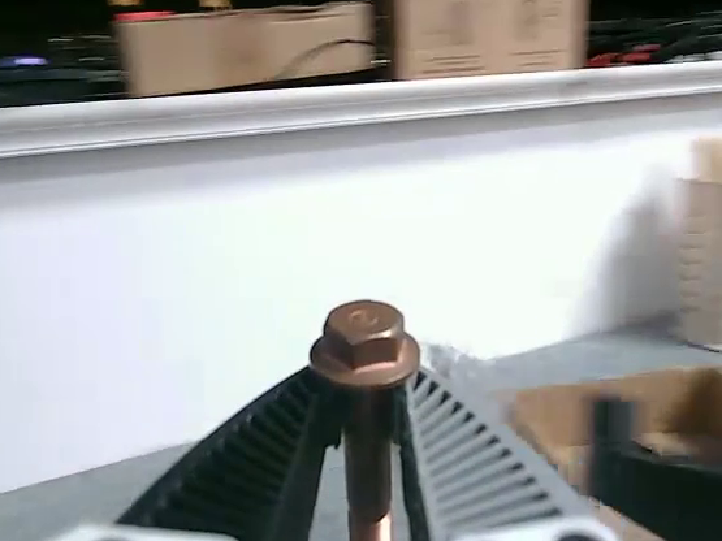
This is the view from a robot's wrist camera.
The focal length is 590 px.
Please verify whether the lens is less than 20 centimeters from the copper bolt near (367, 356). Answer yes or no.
yes
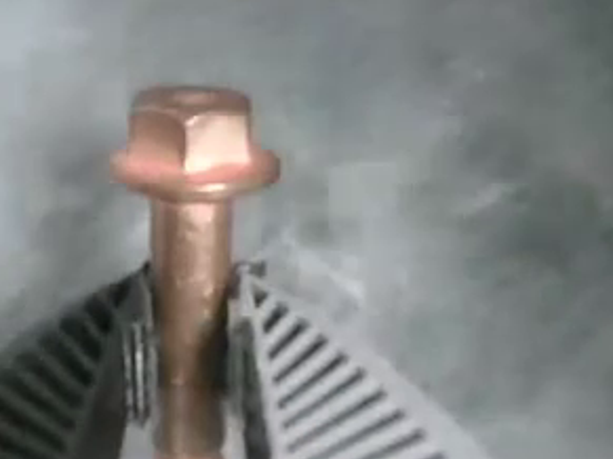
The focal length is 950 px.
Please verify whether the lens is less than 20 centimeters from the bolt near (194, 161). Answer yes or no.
yes
